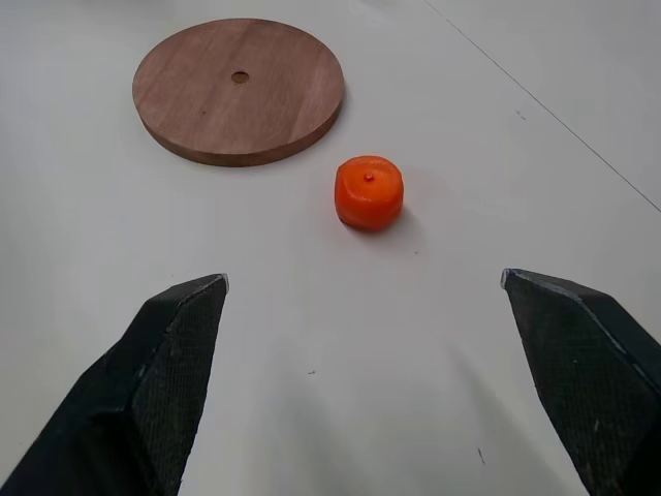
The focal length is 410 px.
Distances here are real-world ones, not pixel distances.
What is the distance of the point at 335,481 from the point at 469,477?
54 mm

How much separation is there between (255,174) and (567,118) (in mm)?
229

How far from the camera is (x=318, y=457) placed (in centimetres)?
16.7

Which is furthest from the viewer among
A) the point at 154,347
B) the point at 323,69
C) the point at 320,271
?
the point at 323,69

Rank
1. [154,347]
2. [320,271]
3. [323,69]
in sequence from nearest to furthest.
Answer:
1. [154,347]
2. [320,271]
3. [323,69]

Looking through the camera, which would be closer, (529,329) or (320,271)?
(529,329)

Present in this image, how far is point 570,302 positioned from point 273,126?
0.697 feet

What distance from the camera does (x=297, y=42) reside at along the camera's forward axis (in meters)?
0.30

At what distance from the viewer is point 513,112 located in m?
0.29

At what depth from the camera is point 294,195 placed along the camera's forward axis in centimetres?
24.2

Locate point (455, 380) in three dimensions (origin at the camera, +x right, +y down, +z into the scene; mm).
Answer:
(61, 62, 188)

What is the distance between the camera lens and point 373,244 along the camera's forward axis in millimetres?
228

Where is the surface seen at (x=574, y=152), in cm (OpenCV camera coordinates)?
(17.2, -6.4, 27.9)

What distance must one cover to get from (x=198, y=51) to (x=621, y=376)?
0.31m

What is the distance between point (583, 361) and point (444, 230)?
169 mm

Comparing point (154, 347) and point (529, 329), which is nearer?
point (154, 347)

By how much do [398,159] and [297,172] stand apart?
65 millimetres

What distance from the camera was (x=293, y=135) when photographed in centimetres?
25.1

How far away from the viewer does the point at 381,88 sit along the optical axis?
295 mm

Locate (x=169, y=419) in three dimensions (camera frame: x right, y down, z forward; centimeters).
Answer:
(-2.5, 2.9, 6.7)

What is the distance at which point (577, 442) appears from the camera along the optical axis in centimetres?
7.2

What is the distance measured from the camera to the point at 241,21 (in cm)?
30.7
